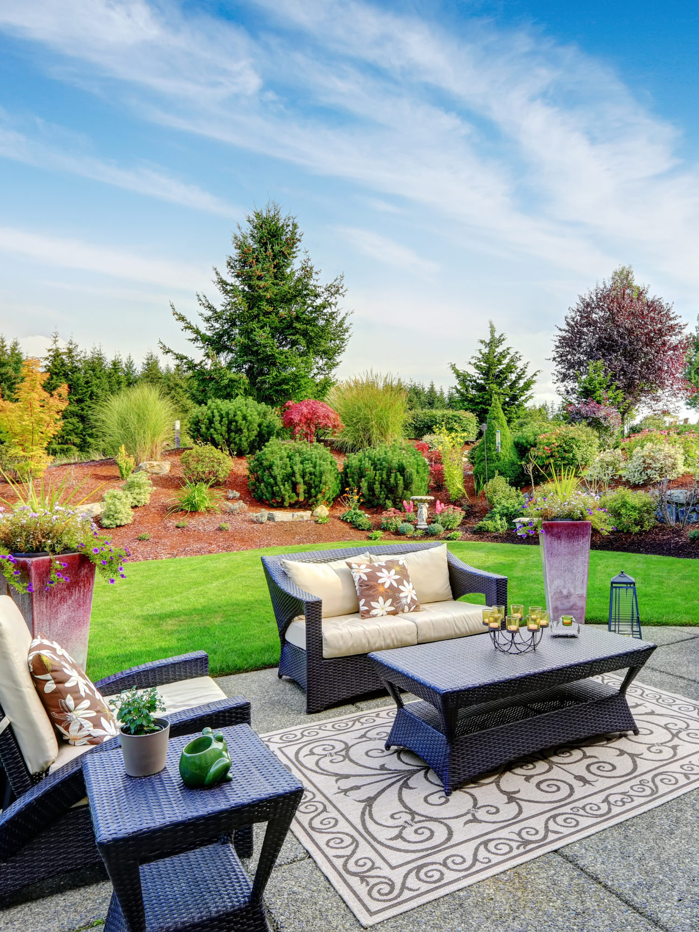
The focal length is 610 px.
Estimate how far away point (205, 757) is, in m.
1.614
